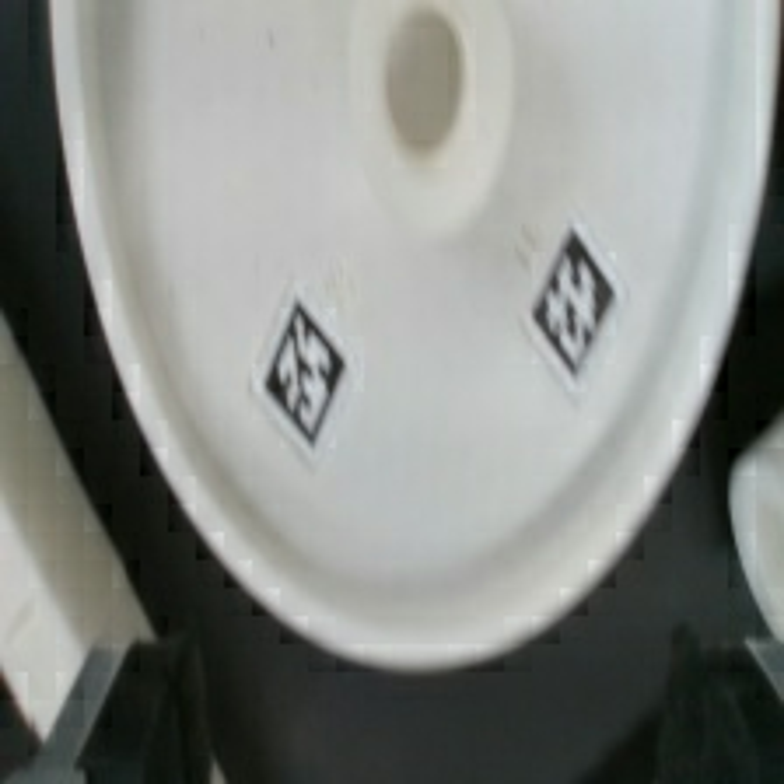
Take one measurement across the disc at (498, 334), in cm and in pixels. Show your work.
Actual span ≈ 18.7 cm
Edges: (110, 334), (726, 334)
Span in pixels = 726 - 110 = 616 px
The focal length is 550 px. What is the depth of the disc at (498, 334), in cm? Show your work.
Distance = focal length · actual span / span in pixels = 550 · 18.7 / 616 = 16.7 cm
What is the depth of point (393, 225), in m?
0.173
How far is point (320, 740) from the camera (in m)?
0.203
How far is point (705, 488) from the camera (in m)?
0.195
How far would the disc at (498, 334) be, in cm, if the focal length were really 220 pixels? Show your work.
Distance = focal length · actual span / span in pixels = 220 · 18.7 / 616 = 6.7 cm
